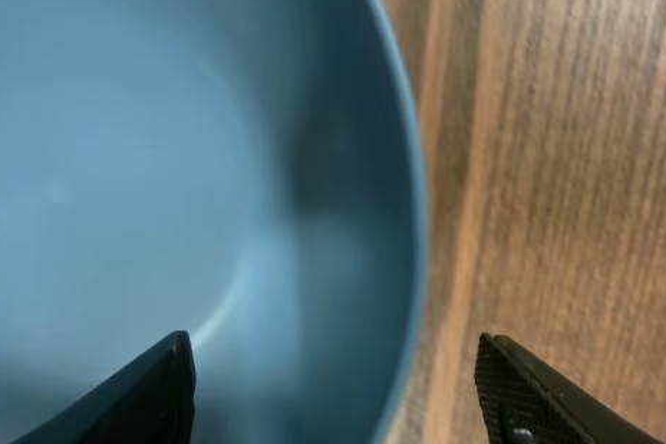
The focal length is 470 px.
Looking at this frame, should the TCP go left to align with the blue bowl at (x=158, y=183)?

yes

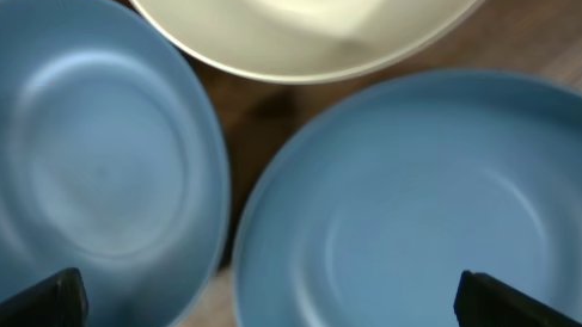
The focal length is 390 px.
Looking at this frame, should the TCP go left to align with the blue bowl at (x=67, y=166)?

yes

